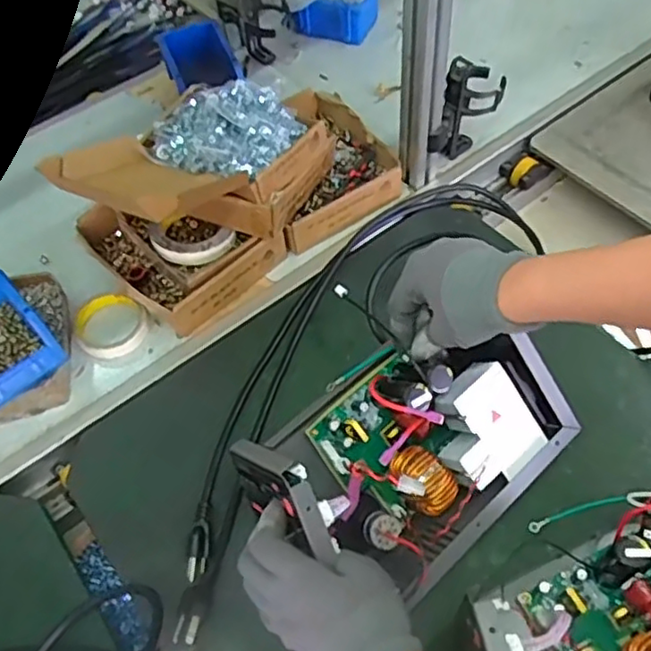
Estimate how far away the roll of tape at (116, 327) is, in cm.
78.7
